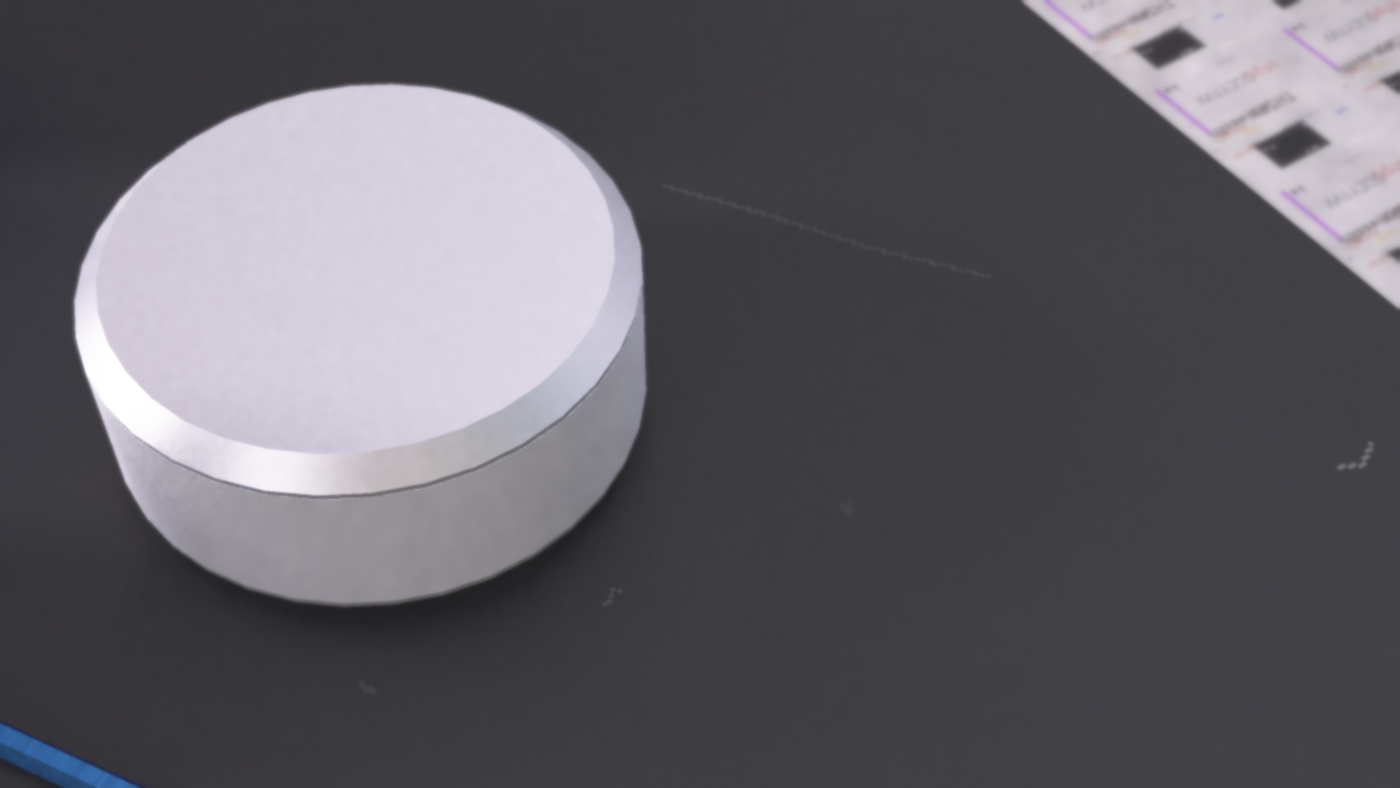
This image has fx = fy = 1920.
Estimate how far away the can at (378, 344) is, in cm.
27.7
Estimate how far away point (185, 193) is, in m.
0.296
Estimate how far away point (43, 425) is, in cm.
31.1
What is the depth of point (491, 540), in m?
0.280
